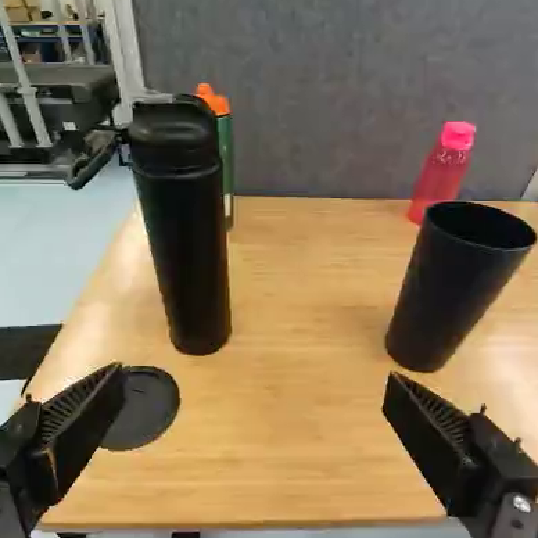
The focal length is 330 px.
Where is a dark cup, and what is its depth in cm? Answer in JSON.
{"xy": [470, 248], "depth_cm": 25.9}
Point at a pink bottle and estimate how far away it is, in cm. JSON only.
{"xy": [445, 165], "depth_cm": 54.9}
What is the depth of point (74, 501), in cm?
25.8
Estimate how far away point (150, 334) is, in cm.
39.4
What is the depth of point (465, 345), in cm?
39.8
